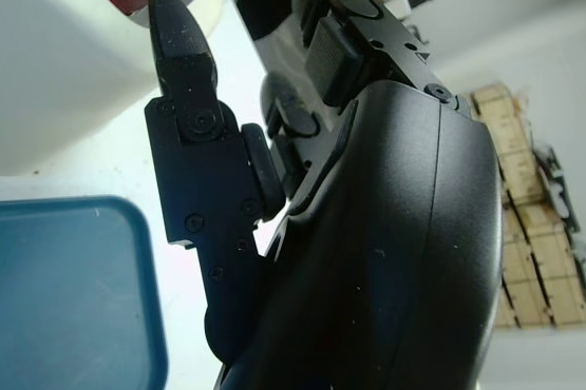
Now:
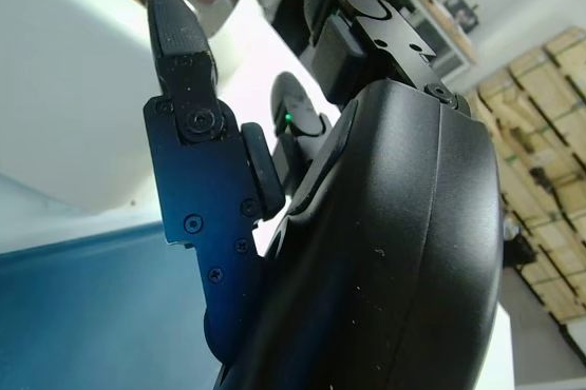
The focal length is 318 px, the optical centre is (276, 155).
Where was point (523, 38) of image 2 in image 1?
[458, 82]
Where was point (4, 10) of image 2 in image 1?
out of view
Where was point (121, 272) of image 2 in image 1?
[6, 247]
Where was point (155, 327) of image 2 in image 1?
[36, 311]
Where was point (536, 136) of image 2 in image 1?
hidden
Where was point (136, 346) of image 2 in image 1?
[9, 329]
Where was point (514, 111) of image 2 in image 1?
hidden
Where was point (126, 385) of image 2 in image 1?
out of view
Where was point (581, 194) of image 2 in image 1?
hidden
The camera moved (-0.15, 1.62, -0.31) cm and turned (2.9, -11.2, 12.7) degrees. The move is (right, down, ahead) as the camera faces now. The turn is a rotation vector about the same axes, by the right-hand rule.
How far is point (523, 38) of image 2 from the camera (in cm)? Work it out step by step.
In image 1: (458, 82)
Lens distortion: small
Without the rotation = (458, 82) rotated by (-2.9, 11.2, -12.7) degrees = (525, 39)
Shift in x = 525 − 523 = 2 px, too small to triangulate
Estimated depth ≈ 257.4 cm
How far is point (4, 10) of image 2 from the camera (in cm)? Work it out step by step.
In image 1: out of view, so can't triangulate
Estimated depth ≈ 10.9 cm
